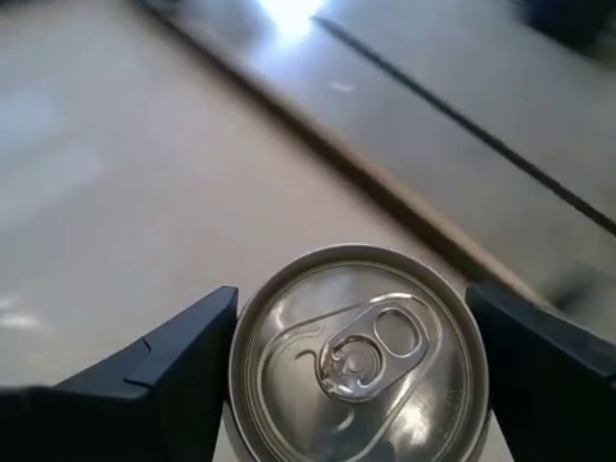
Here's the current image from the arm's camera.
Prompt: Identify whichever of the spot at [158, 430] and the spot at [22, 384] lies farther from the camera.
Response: spot at [22, 384]

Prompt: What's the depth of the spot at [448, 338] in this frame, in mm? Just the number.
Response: 93

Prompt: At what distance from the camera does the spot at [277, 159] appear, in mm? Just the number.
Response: 478

